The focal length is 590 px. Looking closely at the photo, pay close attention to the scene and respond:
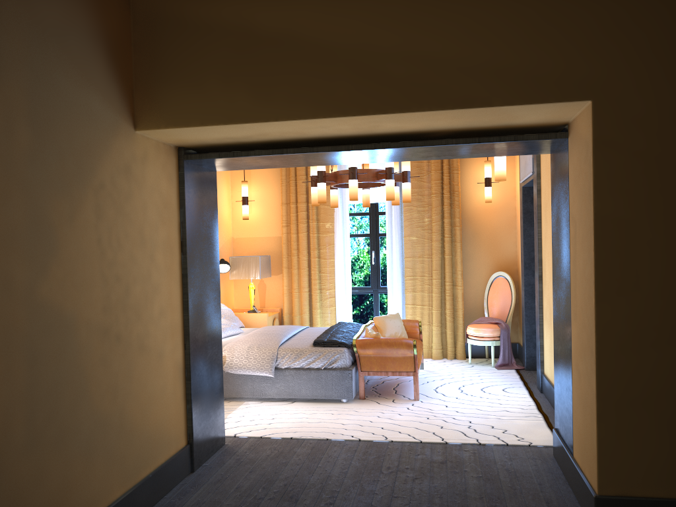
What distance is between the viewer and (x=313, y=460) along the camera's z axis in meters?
4.14

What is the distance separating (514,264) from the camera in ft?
25.2

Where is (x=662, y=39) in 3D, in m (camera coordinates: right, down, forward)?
(1.59, -1.11, 2.87)

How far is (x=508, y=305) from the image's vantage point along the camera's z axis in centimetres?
739

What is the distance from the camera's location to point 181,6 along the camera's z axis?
3.30 meters

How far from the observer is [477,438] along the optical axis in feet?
14.7

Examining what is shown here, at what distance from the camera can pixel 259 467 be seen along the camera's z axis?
404 centimetres

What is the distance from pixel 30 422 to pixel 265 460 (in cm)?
201

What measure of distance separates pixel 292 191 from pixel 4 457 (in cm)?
592

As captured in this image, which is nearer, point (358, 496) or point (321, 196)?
point (358, 496)

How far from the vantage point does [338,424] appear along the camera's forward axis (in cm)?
495

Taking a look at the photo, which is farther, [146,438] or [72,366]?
[146,438]

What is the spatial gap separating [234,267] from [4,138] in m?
5.27

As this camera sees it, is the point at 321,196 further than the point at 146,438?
Yes

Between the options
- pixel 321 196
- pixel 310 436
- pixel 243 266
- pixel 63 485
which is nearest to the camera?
pixel 63 485

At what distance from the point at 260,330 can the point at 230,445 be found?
2.08 meters

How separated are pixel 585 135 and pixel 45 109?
8.67ft

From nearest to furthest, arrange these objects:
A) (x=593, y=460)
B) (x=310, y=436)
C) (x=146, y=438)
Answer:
(x=593, y=460)
(x=146, y=438)
(x=310, y=436)

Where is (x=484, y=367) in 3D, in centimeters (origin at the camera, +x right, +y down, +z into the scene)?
(178, 123, 710)

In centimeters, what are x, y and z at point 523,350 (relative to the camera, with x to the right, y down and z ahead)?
(222, 102, 699)

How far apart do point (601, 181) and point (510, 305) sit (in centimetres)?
461

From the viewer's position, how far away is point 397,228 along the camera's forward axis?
7.75m

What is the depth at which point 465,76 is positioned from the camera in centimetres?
304
